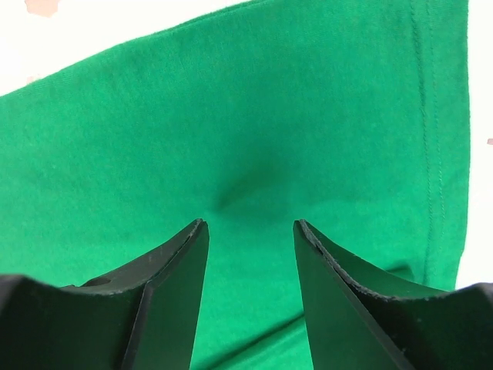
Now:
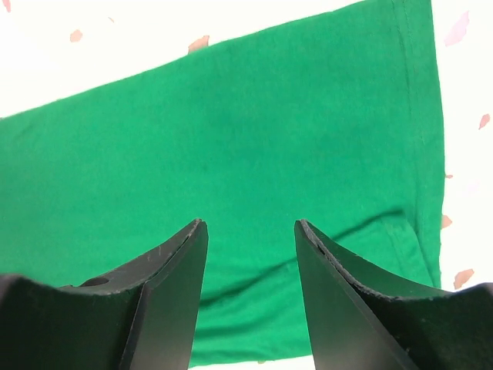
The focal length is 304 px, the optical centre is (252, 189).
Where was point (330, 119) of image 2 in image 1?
hidden
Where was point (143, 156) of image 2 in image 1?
hidden
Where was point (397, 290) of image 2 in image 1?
on the gripper
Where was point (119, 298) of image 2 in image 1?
on the gripper
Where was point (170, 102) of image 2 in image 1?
hidden
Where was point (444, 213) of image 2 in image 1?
hidden
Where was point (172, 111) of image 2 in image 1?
hidden
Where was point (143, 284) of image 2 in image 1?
on the gripper
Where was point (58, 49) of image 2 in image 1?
out of view
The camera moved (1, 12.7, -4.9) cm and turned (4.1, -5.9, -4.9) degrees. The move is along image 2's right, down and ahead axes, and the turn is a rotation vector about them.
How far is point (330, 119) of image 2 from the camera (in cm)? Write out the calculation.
Same point in image 1: hidden, so can't triangulate
Depth by eye ≈ 22.8 cm
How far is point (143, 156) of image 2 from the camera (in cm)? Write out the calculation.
Same point in image 1: hidden, so can't triangulate
Depth by eye ≈ 25.5 cm
